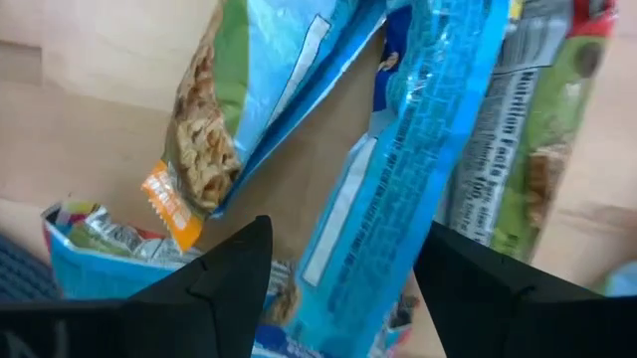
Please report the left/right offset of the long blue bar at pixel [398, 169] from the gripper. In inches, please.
0.4 inches right
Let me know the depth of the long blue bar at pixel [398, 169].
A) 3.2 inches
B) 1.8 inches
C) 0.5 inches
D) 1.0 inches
A) 3.2 inches
